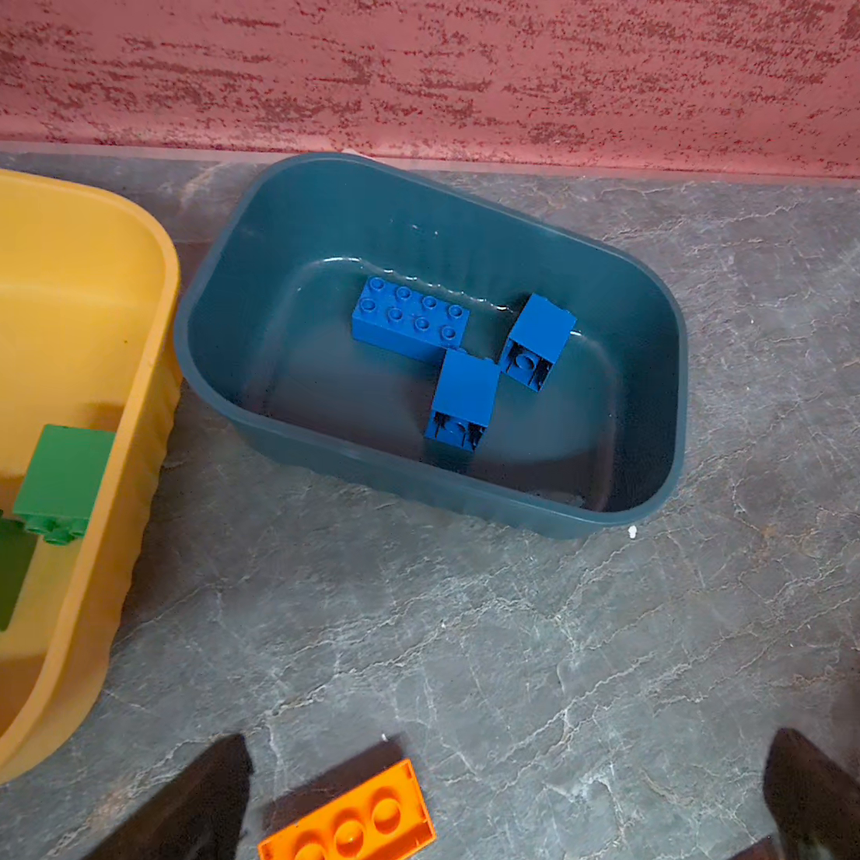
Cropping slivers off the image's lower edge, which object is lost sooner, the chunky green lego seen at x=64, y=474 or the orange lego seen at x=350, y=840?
the orange lego

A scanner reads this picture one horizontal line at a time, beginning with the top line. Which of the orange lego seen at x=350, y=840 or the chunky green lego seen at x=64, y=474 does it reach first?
the chunky green lego

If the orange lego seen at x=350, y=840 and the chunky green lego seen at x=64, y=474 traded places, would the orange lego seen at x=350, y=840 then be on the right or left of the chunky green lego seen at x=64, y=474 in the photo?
left

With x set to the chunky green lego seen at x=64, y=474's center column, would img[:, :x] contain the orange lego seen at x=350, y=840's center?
no

